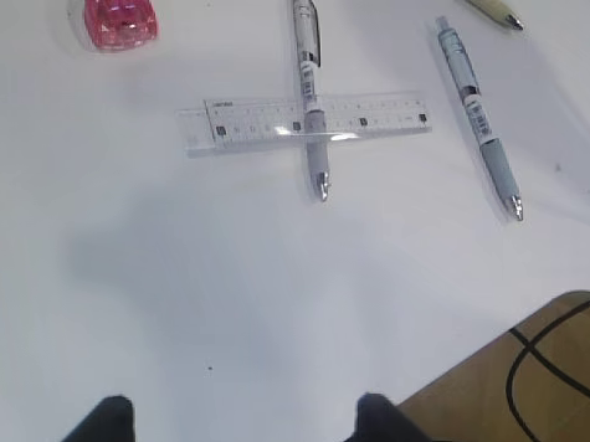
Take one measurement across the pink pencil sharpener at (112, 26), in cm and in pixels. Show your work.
Real span ≈ 4.0 cm
Edge pixels: (85, 26), (157, 26)
Apparent span = 157 - 85 = 72 px
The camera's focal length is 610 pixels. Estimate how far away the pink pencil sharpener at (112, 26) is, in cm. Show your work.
Depth = focal length × real span / apparent span = 610 × 4.0 / 72 = 33.9 cm
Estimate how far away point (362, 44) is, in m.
0.404
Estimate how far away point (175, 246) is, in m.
0.332
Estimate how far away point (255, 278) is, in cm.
34.0
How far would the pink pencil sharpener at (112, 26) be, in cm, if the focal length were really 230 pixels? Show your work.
Depth = focal length × real span / apparent span = 230 × 4.0 / 72 = 12.8 cm
